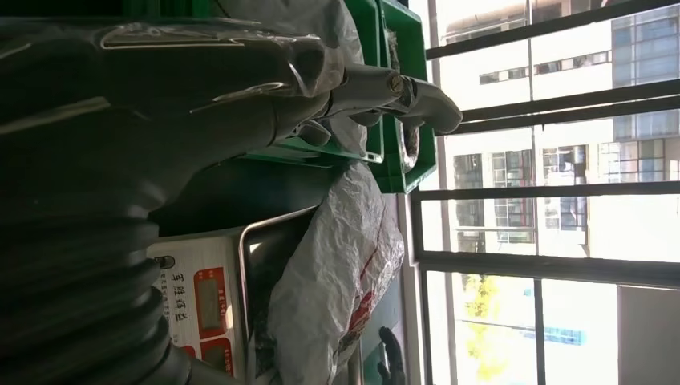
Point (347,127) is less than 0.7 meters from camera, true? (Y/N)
Y
